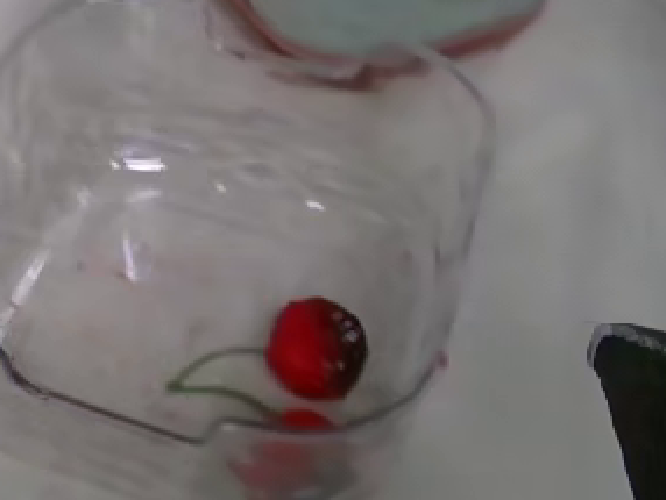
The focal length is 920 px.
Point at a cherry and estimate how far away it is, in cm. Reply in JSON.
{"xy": [320, 345], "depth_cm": 28.2}
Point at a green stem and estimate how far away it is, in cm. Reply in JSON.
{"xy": [222, 354], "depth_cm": 30.2}
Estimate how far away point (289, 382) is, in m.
0.285
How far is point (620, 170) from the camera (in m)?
0.366
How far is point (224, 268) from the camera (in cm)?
32.6
